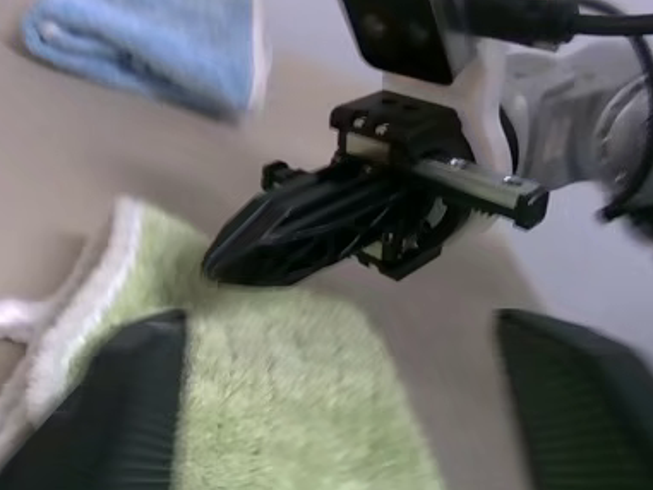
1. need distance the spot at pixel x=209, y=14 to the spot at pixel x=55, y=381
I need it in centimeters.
Looks like 30 cm.
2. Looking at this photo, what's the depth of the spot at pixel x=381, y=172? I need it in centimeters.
Somewhere near 24 cm.
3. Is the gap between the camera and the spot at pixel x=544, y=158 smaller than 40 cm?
Yes
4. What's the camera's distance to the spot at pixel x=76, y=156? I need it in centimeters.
Somewhere near 31 cm.
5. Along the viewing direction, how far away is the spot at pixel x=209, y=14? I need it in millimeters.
Somewhere near 416 mm.
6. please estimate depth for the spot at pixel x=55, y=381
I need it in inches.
I'd estimate 7 in.
